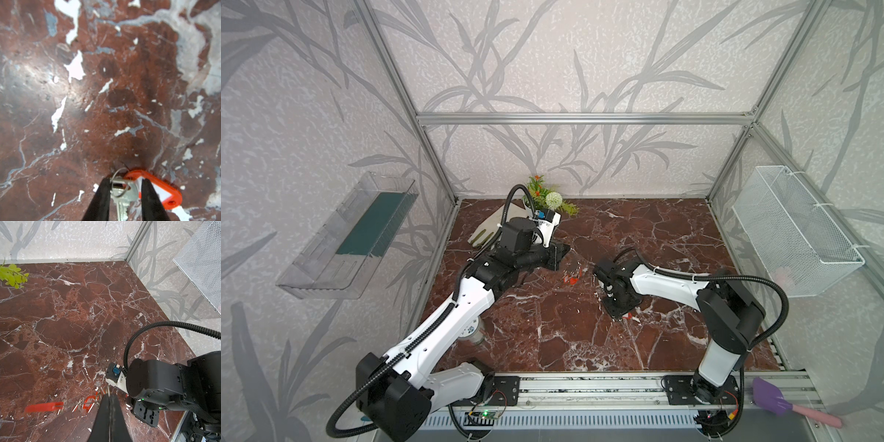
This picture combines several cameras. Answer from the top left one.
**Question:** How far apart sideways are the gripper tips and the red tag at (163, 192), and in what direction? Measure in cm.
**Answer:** 2.9 centimetres right

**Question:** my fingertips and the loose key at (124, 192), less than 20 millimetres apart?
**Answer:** Yes

